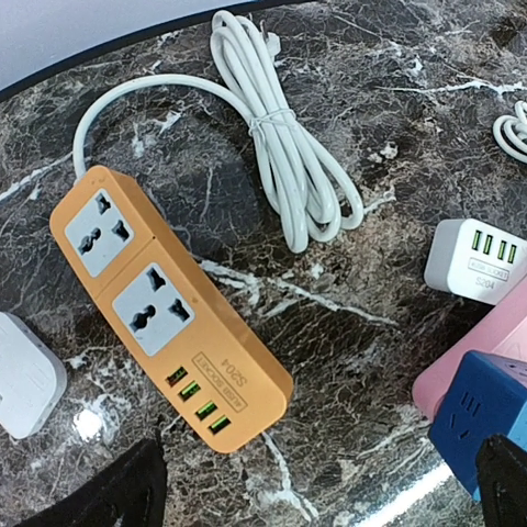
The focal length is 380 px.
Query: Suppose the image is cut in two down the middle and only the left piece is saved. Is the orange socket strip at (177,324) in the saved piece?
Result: yes
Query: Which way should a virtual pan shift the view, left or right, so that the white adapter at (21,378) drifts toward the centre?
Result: left
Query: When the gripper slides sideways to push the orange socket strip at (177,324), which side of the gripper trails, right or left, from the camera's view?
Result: right
